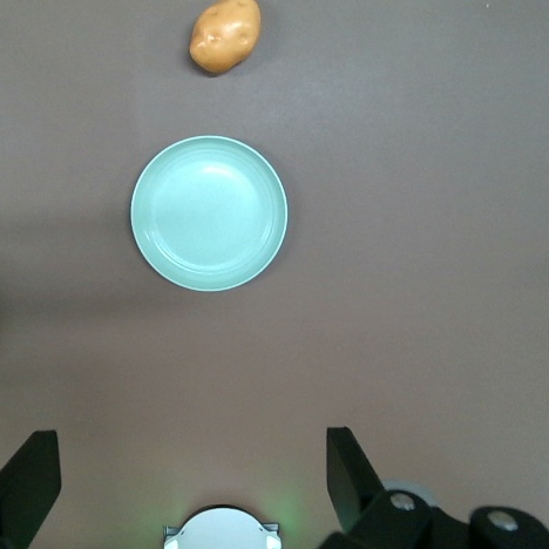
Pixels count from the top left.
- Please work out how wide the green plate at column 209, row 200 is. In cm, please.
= 19.8
